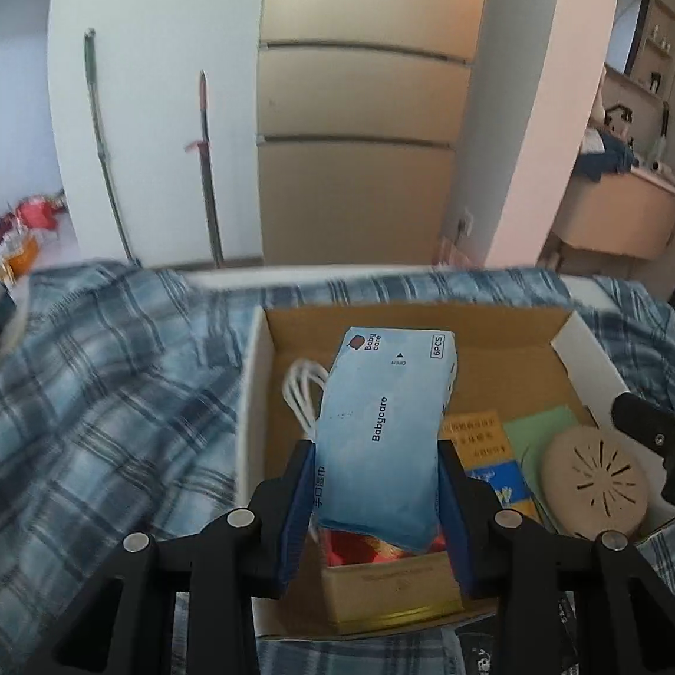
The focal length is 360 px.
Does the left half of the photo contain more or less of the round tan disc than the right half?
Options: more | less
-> less
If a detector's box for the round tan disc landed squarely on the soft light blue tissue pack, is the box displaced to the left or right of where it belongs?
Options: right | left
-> left
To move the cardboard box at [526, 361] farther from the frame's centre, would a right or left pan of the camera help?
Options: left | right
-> left
